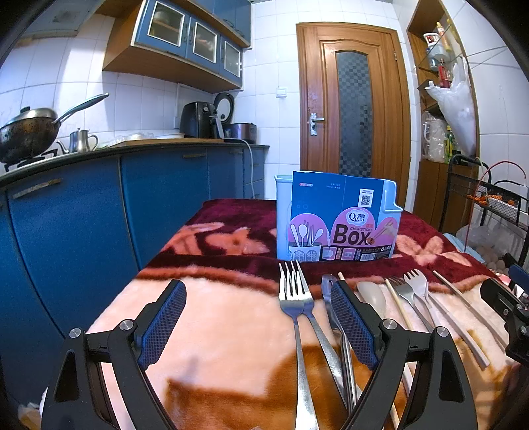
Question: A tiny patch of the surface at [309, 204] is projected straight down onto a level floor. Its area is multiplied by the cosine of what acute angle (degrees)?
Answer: 87 degrees

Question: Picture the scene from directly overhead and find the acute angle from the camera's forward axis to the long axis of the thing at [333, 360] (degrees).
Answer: 9 degrees

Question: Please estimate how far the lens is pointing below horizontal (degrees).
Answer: 18 degrees

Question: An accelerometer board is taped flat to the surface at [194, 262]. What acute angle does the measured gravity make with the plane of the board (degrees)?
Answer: 90 degrees

